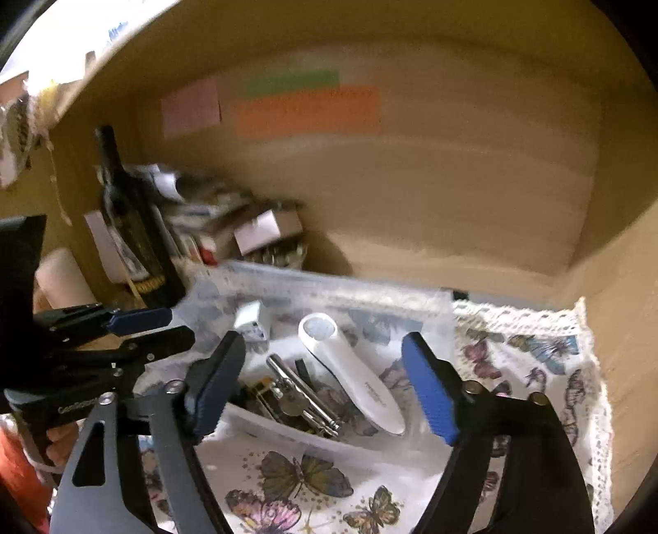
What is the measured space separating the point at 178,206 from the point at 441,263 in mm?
390

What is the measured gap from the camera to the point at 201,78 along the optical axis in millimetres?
279

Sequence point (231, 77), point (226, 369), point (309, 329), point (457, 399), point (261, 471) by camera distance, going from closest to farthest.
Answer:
point (457, 399), point (226, 369), point (261, 471), point (309, 329), point (231, 77)

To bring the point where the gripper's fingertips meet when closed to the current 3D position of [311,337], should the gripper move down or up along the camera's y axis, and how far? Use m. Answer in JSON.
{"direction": "down", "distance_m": 0.026}

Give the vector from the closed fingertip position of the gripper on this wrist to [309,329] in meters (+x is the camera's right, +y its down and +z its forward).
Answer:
(-0.014, 0.020, 0.121)

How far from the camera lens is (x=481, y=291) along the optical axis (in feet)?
1.094

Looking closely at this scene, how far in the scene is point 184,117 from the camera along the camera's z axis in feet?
1.083

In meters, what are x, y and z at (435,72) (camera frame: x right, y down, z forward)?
(0.128, -0.226, 0.199)

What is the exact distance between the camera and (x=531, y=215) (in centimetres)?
24.4

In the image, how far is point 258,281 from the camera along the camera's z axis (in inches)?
12.33

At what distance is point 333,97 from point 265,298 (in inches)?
10.91

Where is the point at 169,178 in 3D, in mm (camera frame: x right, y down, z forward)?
(-193, -119, 263)

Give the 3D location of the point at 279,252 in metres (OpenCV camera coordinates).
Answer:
(-0.058, -0.026, 0.340)

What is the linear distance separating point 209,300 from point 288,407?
199 mm

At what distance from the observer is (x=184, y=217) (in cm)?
30.2

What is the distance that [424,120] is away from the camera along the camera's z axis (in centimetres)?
24.0

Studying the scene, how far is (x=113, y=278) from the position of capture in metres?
0.366

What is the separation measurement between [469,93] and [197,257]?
1.363 feet

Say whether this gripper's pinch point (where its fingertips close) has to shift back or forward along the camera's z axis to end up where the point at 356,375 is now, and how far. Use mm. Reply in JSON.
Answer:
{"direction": "forward", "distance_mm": 79}

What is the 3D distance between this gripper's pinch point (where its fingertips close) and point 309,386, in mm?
122

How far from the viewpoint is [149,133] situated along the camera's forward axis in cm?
36.6

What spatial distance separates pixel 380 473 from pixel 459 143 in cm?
34.6

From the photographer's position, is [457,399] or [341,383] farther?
[341,383]

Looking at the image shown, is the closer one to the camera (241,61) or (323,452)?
(323,452)

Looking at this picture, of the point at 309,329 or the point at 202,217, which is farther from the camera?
the point at 202,217

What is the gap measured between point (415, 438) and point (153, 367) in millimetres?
295

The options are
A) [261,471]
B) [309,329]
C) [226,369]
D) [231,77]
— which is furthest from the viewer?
[231,77]
